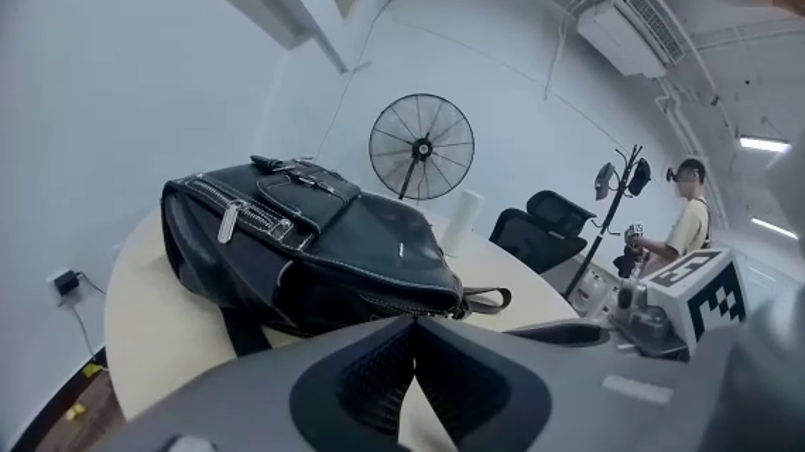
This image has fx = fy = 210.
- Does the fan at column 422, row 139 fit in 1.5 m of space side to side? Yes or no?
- Yes.
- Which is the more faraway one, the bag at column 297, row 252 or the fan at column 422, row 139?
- The fan.
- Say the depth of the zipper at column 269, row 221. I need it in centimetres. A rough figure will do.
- 15 cm.
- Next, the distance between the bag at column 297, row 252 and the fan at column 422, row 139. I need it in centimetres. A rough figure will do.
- 147 cm.
